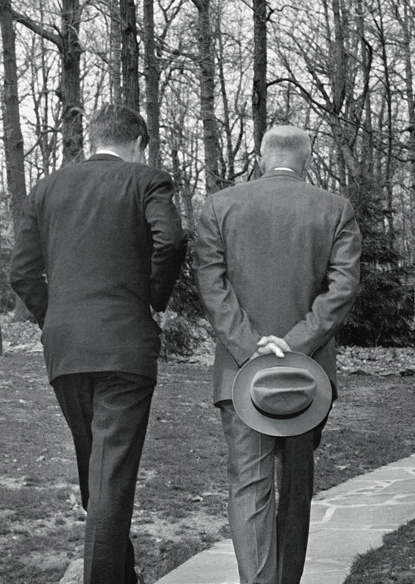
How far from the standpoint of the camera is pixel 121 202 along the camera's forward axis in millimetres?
4107

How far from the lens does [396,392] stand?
584 inches

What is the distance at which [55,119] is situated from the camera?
37.9 m

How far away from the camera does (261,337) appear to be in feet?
13.7

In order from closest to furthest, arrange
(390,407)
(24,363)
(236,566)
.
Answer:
1. (236,566)
2. (390,407)
3. (24,363)

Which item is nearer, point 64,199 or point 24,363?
point 64,199

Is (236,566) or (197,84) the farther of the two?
(197,84)

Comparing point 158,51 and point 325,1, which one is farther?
point 325,1

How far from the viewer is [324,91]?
18.7 meters

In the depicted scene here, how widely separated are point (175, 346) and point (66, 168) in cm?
1509

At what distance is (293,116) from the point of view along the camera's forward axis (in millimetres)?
34701

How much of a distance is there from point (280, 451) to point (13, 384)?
11040 mm

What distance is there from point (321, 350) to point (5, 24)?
744 inches

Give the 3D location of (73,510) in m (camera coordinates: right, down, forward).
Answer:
(-1.07, 1.75, 7.71)

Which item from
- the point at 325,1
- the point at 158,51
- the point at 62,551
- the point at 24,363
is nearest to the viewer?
the point at 62,551

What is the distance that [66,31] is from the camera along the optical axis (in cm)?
2203

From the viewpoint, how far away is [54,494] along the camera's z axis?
8065mm

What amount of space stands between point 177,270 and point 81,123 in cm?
2172

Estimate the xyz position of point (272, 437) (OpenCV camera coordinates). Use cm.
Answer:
(28, 63, 417)

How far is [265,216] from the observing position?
14.1ft

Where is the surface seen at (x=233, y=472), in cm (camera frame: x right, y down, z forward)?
(12, 79, 418)

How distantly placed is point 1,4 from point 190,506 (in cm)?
417

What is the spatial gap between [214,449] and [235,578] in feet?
16.5
